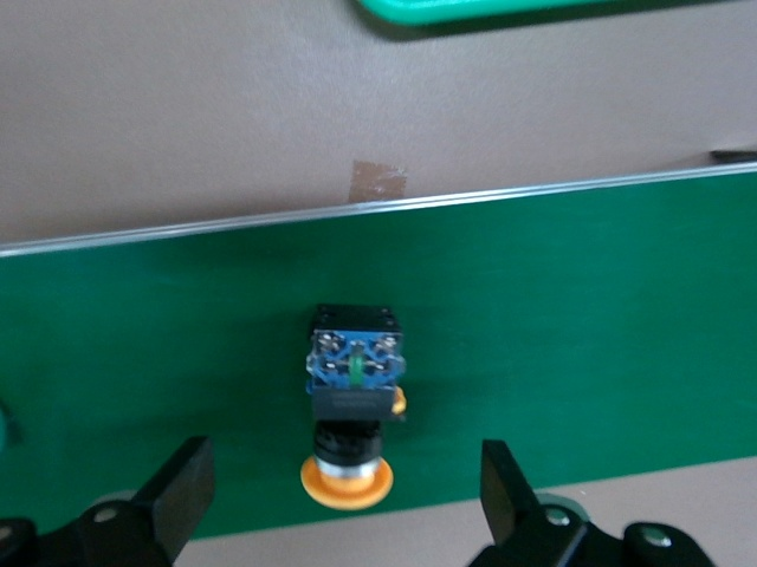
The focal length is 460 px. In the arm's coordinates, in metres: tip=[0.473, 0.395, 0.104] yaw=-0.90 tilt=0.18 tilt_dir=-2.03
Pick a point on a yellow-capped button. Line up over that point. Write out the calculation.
Yellow-capped button: pixel (354, 408)
Going straight down, the gripper lands at: (350, 434)
Gap right in the image ≈ 0.001 m
Gap up in the image ≈ 0.013 m
Image right, in the arm's axes = (cos(yaw), sin(yaw)) = (cos(-0.90), sin(-0.90)) = (0.622, -0.783)
Image up, in the arm's axes = (-sin(yaw), cos(yaw)) = (0.783, 0.622)
Move = gap right × image right + gap up × image up = 0.001 × (0.622, -0.783) + 0.013 × (0.783, 0.622) = (0.011, 0.007) m
Target = tip + move = (0.473, 0.395) + (0.011, 0.007) = (0.484, 0.402) m
Distance to move = √(0.011² + 0.007²) = 0.013 m
Already lined up (within 0.02 m)? 0.013 < 0.02, so yes
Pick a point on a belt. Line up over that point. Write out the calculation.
Belt: pixel (568, 307)
Going straight down, the gripper lands at: (350, 434)
Gap right in the image ≈ 0.097 m
Gap up in the image ≈ 0.037 m
Image right, in the arm's axes = (cos(yaw), sin(yaw)) = (cos(-0.90), sin(-0.90)) = (0.622, -0.783)
Image up, in the arm's axes = (-sin(yaw), cos(yaw)) = (0.783, 0.622)
Move = gap right × image right + gap up × image up = 0.097 × (0.622, -0.783) + 0.037 × (0.783, 0.622) = (0.089, -0.053) m
Target = tip + move = (0.473, 0.395) + (0.089, -0.053) = (0.562, 0.342) m
Distance to move = √(0.089² + (-0.053)²) = 0.104 m
Already lined up (within 0.02 m)? 0.104 ≥ 0.02, so no
